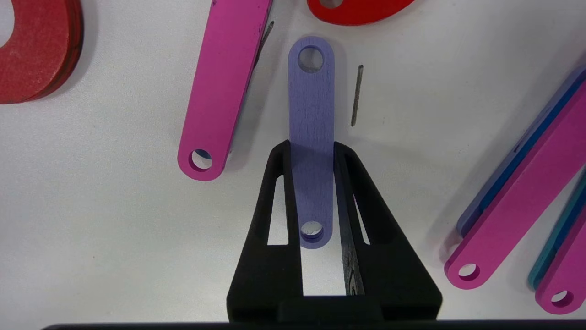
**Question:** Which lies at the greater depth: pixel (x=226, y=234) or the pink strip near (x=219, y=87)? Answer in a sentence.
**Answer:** Looking at pixel (x=226, y=234) and the pink strip near (x=219, y=87), the one further back is pixel (x=226, y=234).

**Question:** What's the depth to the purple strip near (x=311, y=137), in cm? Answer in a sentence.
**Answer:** The camera is separated from the purple strip near (x=311, y=137) by 11.7cm.

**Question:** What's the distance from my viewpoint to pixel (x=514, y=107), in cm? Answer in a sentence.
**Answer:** In camera coordinates, pixel (x=514, y=107) has a depth of 12.3cm.

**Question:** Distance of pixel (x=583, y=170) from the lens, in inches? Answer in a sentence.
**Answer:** The camera is separated from pixel (x=583, y=170) by 5.1in.

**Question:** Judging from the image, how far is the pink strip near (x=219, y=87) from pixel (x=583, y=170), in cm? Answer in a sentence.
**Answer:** The 3D distance between the pink strip near (x=219, y=87) and pixel (x=583, y=170) comes to 16.1cm.

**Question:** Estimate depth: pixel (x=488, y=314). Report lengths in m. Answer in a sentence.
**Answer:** Pixel (x=488, y=314) lies at roughly 0.155m from the camera.

